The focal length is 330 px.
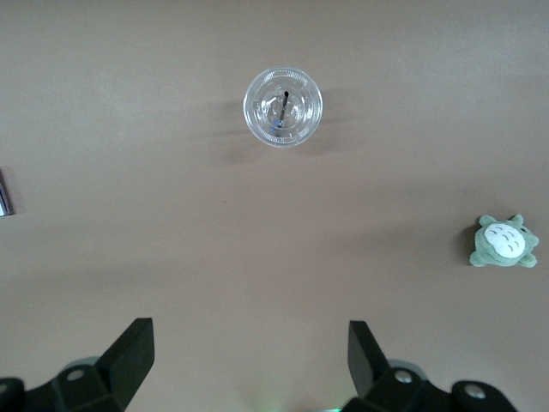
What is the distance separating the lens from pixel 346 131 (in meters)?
0.56

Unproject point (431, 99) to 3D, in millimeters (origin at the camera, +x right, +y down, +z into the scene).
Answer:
(257, -178, 547)

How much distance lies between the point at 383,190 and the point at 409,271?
164 millimetres

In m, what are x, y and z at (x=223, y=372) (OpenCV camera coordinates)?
(-0.106, 0.329, 0.660)

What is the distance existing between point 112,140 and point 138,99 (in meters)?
0.08

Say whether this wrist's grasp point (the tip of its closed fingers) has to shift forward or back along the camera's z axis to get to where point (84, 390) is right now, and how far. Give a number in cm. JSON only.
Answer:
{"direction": "back", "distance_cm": 6.5}

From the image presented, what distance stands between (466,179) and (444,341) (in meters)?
0.32

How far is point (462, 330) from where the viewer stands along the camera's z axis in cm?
64.1

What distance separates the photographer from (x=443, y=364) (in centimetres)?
65.8

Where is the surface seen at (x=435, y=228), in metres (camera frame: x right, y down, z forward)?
(0.286, 0.039, 0.596)

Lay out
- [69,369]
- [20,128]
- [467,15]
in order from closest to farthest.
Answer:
[69,369] → [467,15] → [20,128]

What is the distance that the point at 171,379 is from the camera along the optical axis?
0.66m

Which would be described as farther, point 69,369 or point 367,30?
point 367,30

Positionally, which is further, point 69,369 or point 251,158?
point 251,158

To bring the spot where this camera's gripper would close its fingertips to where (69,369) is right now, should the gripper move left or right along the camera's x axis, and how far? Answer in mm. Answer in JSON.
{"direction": "left", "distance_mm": 56}

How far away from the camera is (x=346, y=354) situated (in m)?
0.65

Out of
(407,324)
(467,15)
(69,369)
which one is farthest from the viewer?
(407,324)

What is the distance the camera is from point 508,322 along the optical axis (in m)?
0.64

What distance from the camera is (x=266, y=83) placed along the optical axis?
0.41m

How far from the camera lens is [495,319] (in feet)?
2.09

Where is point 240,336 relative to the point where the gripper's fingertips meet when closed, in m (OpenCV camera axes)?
(-0.059, 0.192, 0.479)

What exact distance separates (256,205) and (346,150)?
0.18 metres

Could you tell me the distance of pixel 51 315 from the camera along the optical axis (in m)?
0.63

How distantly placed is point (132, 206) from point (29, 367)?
407mm

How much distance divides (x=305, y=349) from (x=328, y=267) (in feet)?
0.58

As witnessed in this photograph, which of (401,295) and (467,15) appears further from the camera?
(401,295)

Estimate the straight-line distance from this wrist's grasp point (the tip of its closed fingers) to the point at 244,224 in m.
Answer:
0.43
